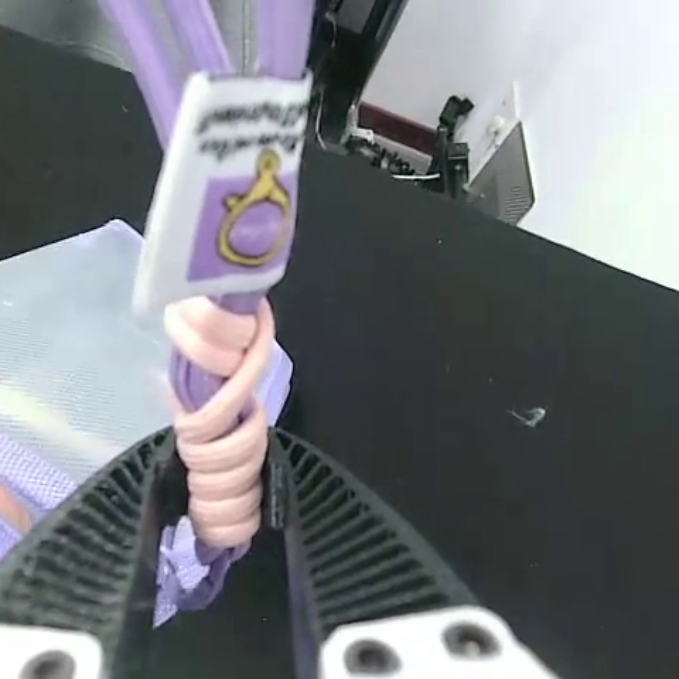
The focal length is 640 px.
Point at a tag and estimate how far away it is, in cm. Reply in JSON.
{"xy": [224, 191], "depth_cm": 8.6}
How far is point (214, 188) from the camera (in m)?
0.085
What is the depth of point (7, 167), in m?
0.358
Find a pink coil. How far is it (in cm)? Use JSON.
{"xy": [224, 426], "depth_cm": 11.1}
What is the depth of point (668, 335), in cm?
42.3
